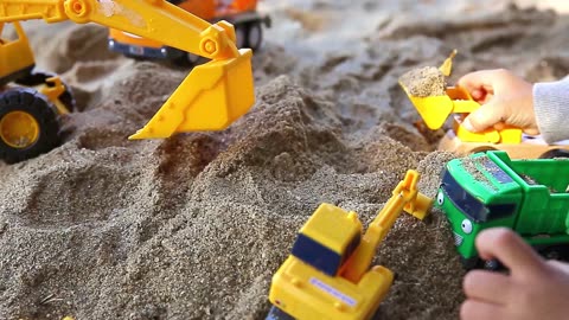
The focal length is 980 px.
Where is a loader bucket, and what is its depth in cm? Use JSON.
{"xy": [205, 98], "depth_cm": 62.6}
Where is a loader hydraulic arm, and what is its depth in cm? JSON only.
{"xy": [385, 224], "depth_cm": 53.6}
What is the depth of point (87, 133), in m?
0.720
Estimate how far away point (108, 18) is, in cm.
62.9
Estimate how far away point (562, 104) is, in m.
0.656
